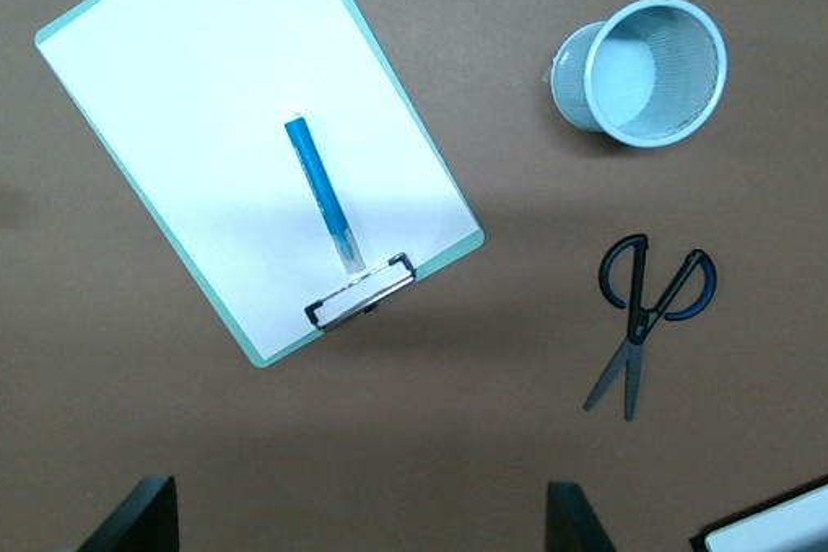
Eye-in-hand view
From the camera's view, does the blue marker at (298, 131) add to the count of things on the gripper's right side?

no

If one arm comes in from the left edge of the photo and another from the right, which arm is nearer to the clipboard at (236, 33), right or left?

left

